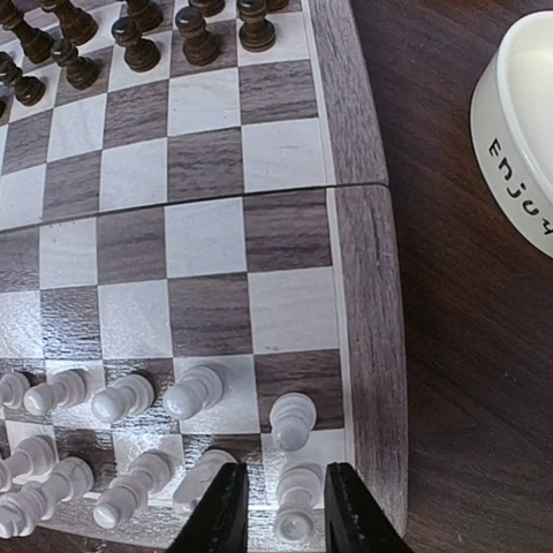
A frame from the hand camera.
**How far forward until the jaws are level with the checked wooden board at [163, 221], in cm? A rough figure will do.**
about 8 cm

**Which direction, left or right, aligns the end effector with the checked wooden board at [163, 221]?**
left

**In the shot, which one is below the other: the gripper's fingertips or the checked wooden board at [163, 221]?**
the gripper's fingertips

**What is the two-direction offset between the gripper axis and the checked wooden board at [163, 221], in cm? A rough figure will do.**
left 5 cm and up 5 cm

